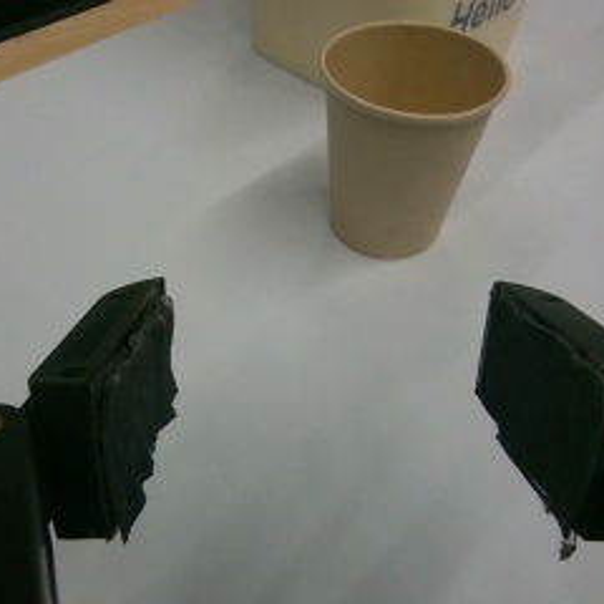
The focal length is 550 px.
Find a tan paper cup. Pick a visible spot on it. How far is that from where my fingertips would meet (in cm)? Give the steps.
Where the fingertips would meet: pixel (323, 338), depth: about 11.4 cm
Tan paper cup: pixel (416, 79), depth: about 24.8 cm
Forward = object depth - fingertip depth = 24.8 - 11.4 = 13.4 cm
Right of the fingertips: about 5.4 cm
Down from the fingertips: about -10.9 cm
Distance = sqrt(forward^2 + right^2 + down^2) = sqrt(13.4^2 + 5.4^2 + (-10.9)^2) = 18.1 cm
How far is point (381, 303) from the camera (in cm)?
24.0
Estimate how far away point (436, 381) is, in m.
0.214
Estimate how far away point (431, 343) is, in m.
0.226
